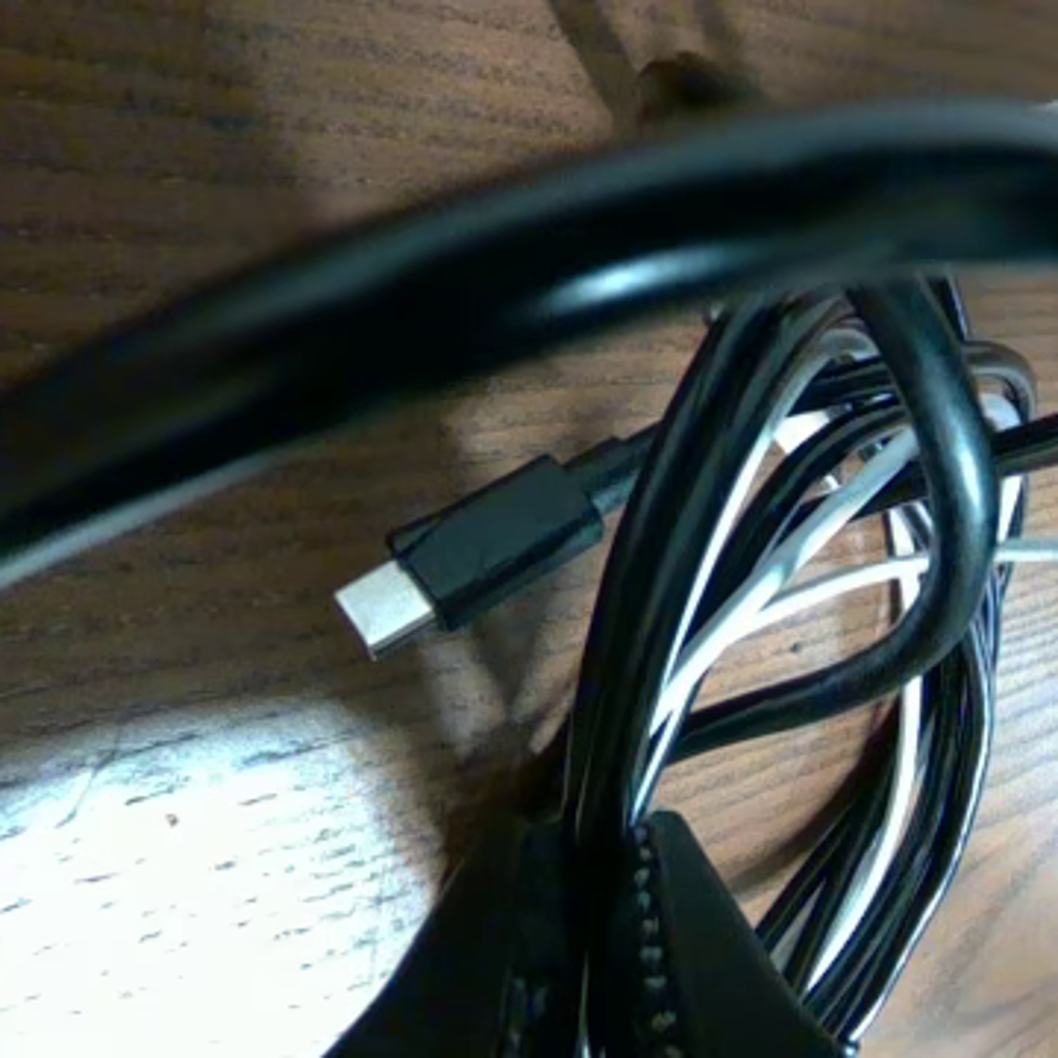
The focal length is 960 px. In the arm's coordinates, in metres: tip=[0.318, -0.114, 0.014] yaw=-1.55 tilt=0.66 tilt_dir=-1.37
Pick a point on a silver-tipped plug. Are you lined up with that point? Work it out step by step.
Silver-tipped plug: at (442, 577)
Spot straight below the gripper: (443, 746)
Gap right in the picture: about -0.002 m
Gap up in the picture: about 0.023 m
Picture right, in the arm's axes = (cos(yaw), sin(yaw)) = (cos(-1.55), sin(-1.55)) = (0.021, -1.000)
Picture up, in the arm's axes = (-sin(yaw), cos(yaw)) = (1.000, 0.021)
Move = gap right * picture right + gap up * picture up = -0.002 * (0.021, -1.000) + 0.023 * (1.000, 0.021) = (0.023, 0.002) m
Target = tip + move = (0.318, -0.114) + (0.023, 0.002) = (0.341, -0.112) m
Length of the move = sqrt(0.023^2 + 0.002^2) = 0.023 m
Lined up (within 0.02 m)? 0.023 >= 0.02, so no
